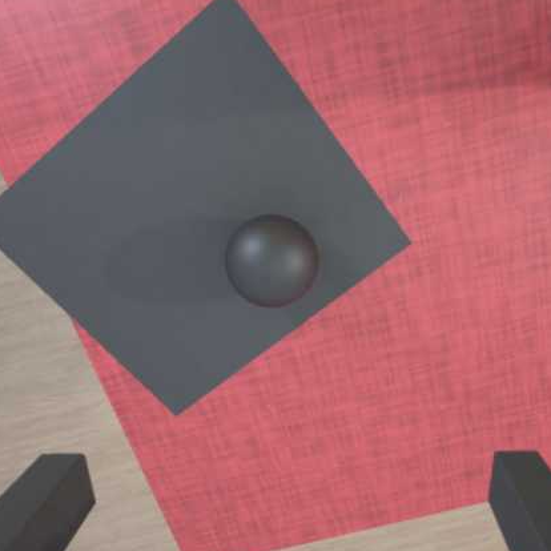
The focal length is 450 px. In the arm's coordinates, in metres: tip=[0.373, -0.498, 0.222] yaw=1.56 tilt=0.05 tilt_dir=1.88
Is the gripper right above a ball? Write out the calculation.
Ball: pixel (272, 261)
Where the gripper would land: (306, 232)
Error right in the image ≈ -0.025 m
Error up in the image ≈ -0.014 m
Image right, in the arm's axes = (cos(yaw), sin(yaw)) = (cos(1.56), sin(1.56)) = (0.011, 1.000)
Image up, in the arm's axes = (-sin(yaw), cos(yaw)) = (-1.000, 0.011)
Move = error right × image right + error up × image up = -0.025 × (0.011, 1.000) + (-0.014) × (-1.000, 0.011) = (0.014, -0.025) m
Goal = tip + move = (0.373, -0.498) + (0.014, -0.025) = (0.387, -0.523) m
Distance to move = √(0.014² + (-0.025)²) = 0.029 m
Lined up (within 0.02 m)? 0.029 ≥ 0.02, so no
